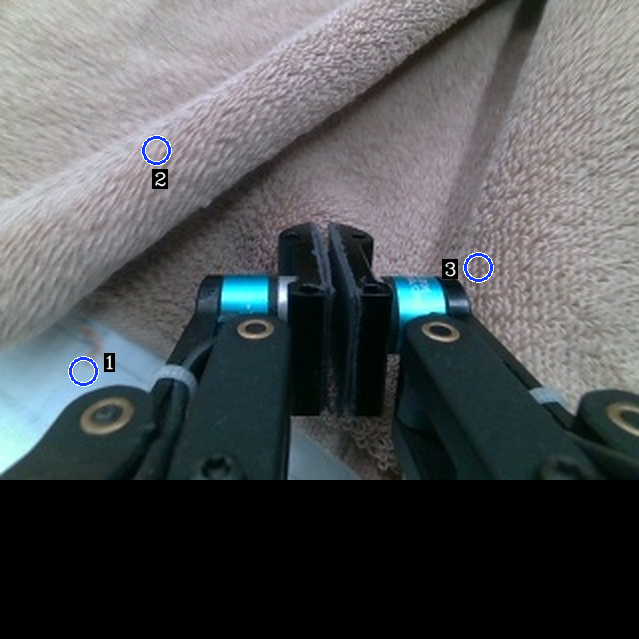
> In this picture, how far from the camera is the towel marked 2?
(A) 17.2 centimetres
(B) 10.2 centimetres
B
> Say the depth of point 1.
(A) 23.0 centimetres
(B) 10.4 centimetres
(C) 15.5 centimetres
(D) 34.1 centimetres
B
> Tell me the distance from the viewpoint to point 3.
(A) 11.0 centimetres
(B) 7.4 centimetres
A
